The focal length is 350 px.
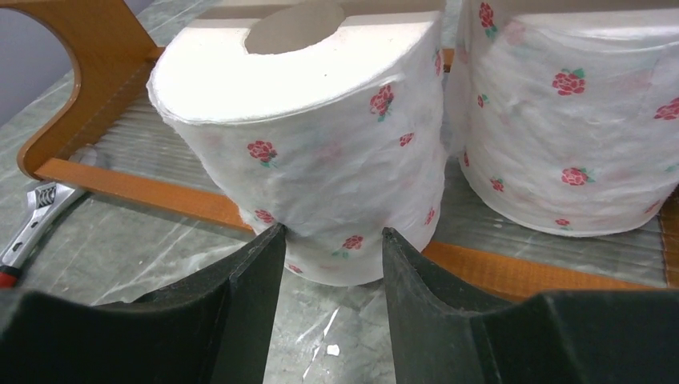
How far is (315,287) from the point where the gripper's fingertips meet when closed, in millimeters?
79

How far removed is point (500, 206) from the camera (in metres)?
0.19

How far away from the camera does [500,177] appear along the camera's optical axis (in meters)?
0.17

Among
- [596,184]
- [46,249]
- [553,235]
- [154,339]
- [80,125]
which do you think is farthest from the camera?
[80,125]

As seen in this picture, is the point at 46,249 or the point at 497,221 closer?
the point at 497,221

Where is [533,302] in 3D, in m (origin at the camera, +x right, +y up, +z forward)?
(0.019, -0.011, 0.034)

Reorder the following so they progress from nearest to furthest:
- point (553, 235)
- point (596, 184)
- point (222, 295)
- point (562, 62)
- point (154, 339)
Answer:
point (154, 339) < point (222, 295) < point (562, 62) < point (596, 184) < point (553, 235)

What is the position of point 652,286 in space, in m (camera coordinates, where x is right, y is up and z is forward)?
(0.154, -0.048, 0.173)

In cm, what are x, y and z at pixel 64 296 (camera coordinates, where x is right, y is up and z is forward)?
(-21.1, -7.9, 25.7)

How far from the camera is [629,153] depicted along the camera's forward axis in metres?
0.12

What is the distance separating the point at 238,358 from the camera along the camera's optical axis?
87 millimetres

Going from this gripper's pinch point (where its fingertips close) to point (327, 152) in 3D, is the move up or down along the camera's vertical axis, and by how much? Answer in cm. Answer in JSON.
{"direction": "up", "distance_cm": 3.0}

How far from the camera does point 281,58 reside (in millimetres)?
111

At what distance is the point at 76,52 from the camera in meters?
0.33

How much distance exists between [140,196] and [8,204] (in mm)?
190

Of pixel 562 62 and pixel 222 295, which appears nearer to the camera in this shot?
pixel 222 295

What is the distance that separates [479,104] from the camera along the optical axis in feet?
0.50

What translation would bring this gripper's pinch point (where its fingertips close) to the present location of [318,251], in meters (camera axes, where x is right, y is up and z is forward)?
(-0.006, -0.008, 0.004)

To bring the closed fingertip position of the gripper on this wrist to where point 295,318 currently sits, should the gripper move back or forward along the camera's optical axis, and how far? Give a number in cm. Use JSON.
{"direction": "forward", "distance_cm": 5.8}

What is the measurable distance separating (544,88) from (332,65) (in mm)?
72

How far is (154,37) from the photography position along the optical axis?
0.47 m

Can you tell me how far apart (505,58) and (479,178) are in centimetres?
8.0

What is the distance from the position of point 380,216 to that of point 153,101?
0.09 metres

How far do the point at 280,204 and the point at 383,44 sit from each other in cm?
6.5

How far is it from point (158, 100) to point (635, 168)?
172 mm

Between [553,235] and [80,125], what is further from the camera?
[80,125]

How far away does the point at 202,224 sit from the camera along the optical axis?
10.44 inches
